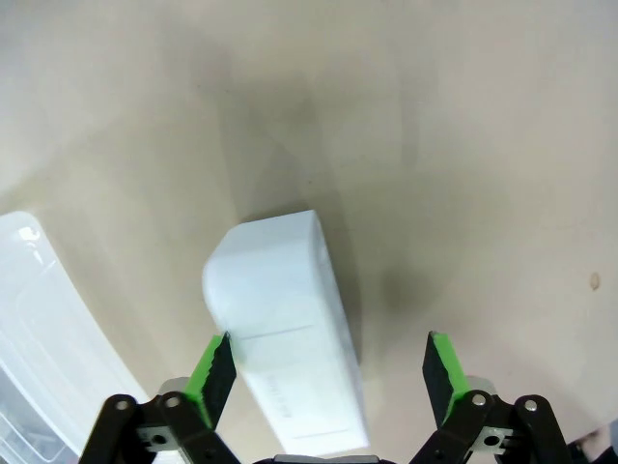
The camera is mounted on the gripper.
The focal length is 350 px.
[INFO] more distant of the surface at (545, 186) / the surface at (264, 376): surface at (545, 186)
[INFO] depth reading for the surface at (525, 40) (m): 0.144
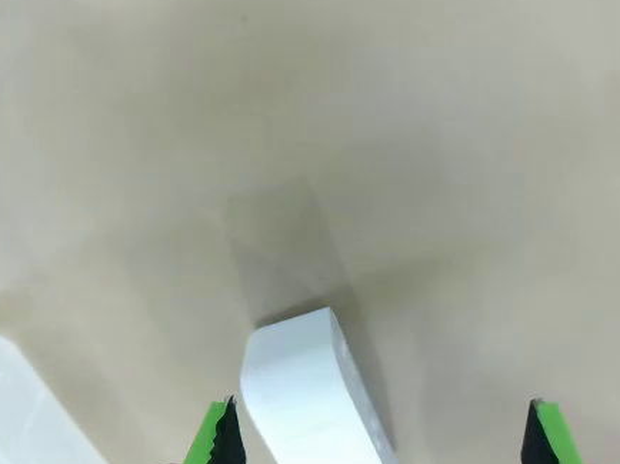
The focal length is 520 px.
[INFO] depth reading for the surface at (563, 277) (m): 0.278
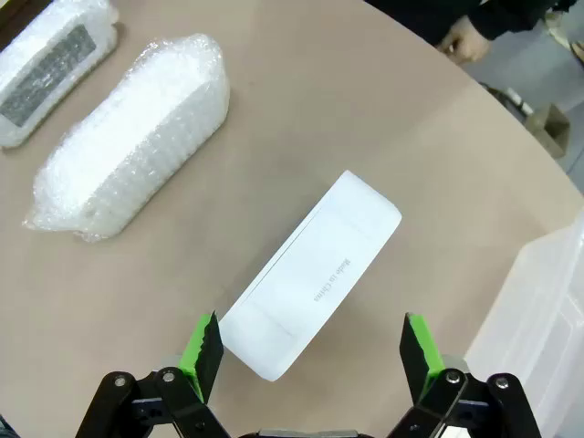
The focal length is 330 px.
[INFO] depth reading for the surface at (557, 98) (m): 1.546
